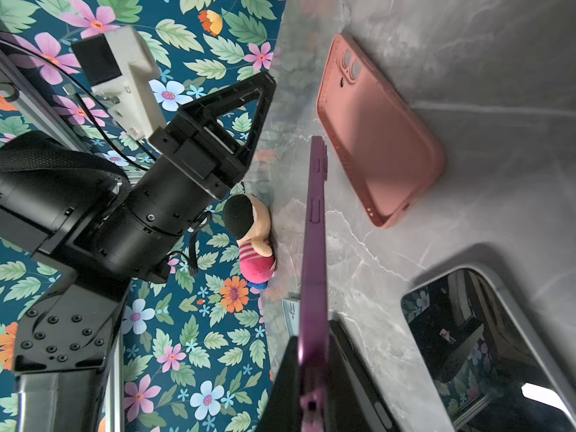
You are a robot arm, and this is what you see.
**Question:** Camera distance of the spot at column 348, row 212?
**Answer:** roughly 23.1 centimetres

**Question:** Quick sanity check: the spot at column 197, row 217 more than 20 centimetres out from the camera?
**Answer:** yes

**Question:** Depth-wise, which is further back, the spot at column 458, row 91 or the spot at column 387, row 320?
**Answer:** the spot at column 387, row 320

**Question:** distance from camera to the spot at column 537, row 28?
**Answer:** roughly 8.4 centimetres

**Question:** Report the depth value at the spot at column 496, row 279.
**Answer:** roughly 10.3 centimetres

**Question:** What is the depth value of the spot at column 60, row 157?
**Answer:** roughly 19.6 centimetres

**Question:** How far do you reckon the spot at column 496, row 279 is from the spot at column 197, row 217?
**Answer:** roughly 22.5 centimetres

